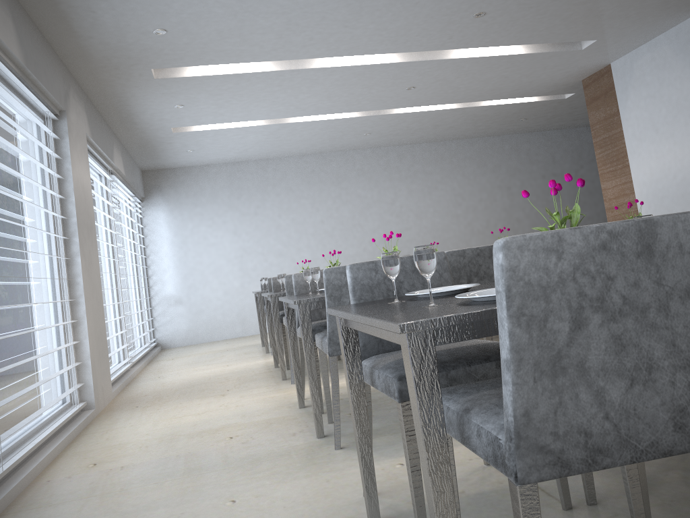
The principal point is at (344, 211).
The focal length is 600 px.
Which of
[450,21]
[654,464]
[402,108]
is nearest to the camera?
[654,464]

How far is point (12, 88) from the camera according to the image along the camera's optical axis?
3.49 metres

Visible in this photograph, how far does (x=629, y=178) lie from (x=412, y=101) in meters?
2.45

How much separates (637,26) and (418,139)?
3.97 metres

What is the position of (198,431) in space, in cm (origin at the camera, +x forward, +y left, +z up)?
(318, 78, -117)

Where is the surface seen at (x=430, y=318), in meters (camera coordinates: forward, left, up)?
(1.10, -0.16, -0.20)

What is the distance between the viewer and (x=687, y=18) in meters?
5.27

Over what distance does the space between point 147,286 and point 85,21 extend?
202 inches

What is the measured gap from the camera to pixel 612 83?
20.9 ft

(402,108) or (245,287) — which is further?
(245,287)

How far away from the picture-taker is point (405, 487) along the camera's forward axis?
1.99m

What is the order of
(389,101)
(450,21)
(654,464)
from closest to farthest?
(654,464) → (450,21) → (389,101)

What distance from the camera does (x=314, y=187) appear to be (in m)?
8.87

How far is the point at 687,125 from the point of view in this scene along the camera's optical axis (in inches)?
214

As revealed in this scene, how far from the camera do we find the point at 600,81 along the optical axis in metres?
6.55

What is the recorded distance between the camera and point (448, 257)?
2.71 m

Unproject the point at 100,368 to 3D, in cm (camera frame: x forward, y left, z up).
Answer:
(432, 177, -113)

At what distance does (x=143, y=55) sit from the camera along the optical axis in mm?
4392

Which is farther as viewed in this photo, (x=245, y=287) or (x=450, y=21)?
(x=245, y=287)

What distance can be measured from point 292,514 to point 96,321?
2966 millimetres

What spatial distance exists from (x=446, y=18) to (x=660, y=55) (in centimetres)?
250

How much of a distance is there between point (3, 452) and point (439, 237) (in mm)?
7145

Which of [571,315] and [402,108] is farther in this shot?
[402,108]
